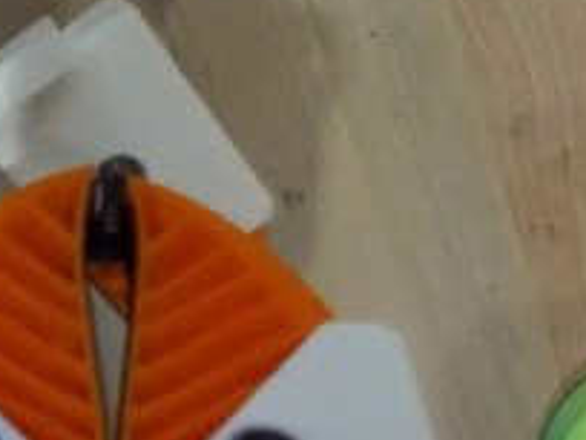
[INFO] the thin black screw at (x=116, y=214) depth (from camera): 6 inches
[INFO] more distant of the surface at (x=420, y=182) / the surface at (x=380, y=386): The surface at (x=420, y=182)
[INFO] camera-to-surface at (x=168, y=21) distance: 14 inches
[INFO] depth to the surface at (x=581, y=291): 17 inches
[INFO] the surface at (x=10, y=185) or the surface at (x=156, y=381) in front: The surface at (x=156, y=381)
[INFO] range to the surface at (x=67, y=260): 6 inches
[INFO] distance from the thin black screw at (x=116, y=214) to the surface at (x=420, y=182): 10 inches
